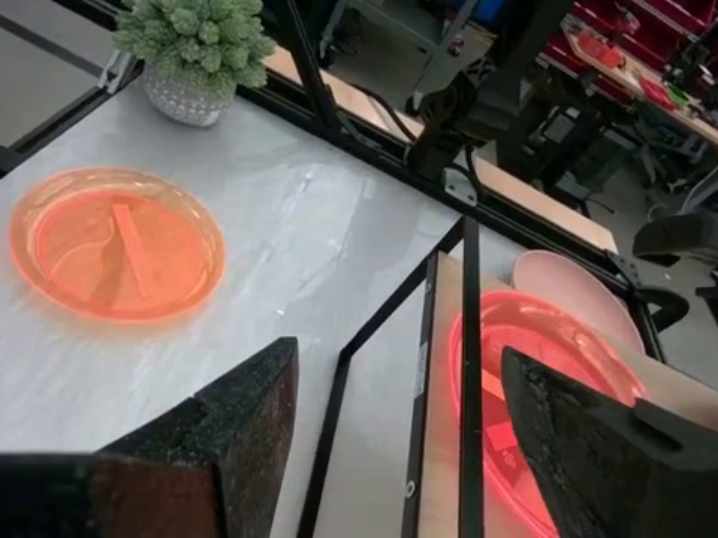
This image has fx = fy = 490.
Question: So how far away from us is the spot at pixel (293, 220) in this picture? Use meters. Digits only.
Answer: 0.494

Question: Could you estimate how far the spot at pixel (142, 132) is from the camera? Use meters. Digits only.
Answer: 0.472

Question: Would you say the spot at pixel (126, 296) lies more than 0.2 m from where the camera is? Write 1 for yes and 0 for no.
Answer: 1

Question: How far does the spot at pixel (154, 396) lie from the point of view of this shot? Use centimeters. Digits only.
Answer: 32.1

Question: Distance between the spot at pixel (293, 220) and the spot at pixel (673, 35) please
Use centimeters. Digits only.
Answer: 403.7

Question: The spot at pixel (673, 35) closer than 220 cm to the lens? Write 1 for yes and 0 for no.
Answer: 0

